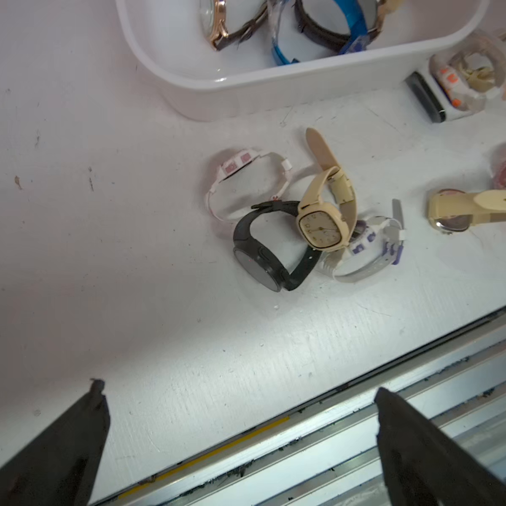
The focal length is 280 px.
Operator: How much should the claw move across and up or down to aim at the blue watch seen at [356, 16]? No need to be exact. Answer in a sentence.
Robot: Relative to where the gripper currently aims, the blue watch seen at [356, 16] lies 0.09 metres right and 0.14 metres up.
Operator: Which one, up or down in the camera frame, makes the tool point straight at the white storage box seen at [232, 81]? Answer in a sentence.
Robot: For the jaws to point directly at the white storage box seen at [232, 81], the camera frame direction is up.
Operator: How far forward along the gripper's pointing direction does the white storage box seen at [232, 81] sit relative to the gripper's fingertips? No need to be exact. Answer in a sentence.
Robot: In the pointing direction, the distance still to close between the jaws and the white storage box seen at [232, 81] is 0.13 metres.
